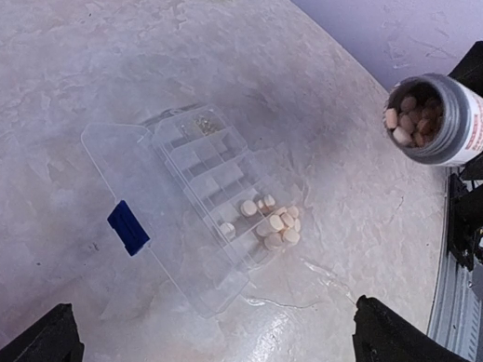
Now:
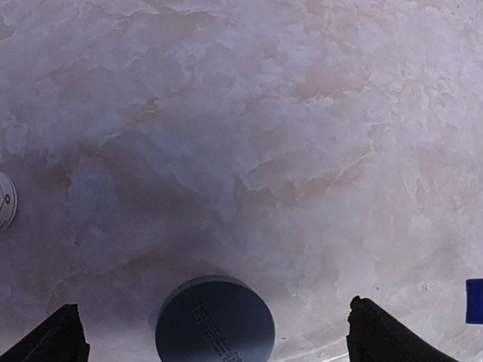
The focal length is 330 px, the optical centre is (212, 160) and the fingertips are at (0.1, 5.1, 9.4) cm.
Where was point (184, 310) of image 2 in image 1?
out of view
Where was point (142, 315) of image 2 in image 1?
out of view
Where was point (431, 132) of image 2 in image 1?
[55, 122]
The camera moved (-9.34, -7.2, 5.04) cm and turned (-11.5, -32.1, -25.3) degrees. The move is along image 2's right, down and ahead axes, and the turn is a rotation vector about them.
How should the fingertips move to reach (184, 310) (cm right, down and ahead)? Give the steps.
In image 1: out of view, so can't triangulate
Depth by eye ~ 12.4 cm
Right of the camera ~ -1.1 cm
Down from the camera ~ 6.1 cm
Offset = (right, down, depth) - fingertips = (-1.1, 6.1, 12.4) - (0.1, 5.1, 9.4) = (-1.2, 1.0, 3.0) cm
Between the fingers? no
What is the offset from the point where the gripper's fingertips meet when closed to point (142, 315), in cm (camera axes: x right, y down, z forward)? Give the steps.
In image 1: out of view, so can't triangulate
Depth by eye ~ 14.0 cm
Right of the camera ~ -3.2 cm
Down from the camera ~ 7.2 cm
Offset = (right, down, depth) - fingertips = (-3.2, 7.2, 14.0) - (0.1, 5.1, 9.4) = (-3.3, 2.1, 4.6) cm
Between the fingers? no
